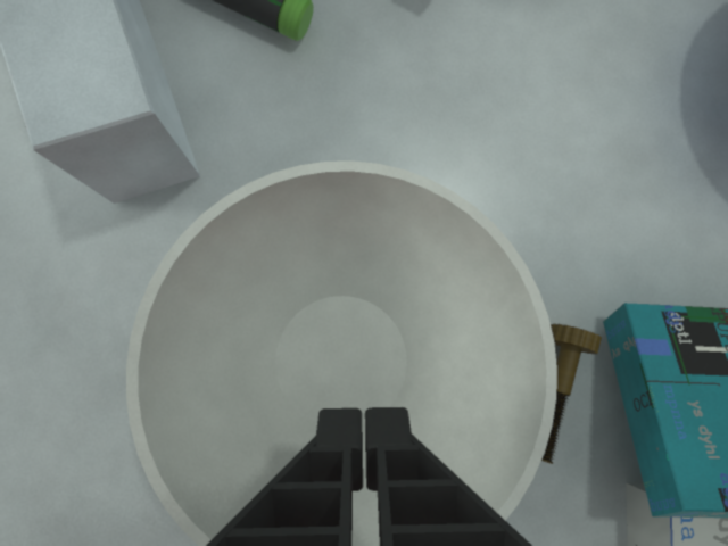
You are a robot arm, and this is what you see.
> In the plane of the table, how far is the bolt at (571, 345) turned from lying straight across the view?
72 deg
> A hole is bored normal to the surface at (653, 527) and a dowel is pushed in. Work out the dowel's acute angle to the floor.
0 deg
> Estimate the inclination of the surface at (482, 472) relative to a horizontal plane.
63 deg
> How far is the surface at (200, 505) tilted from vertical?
18 deg
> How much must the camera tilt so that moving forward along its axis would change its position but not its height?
81 deg
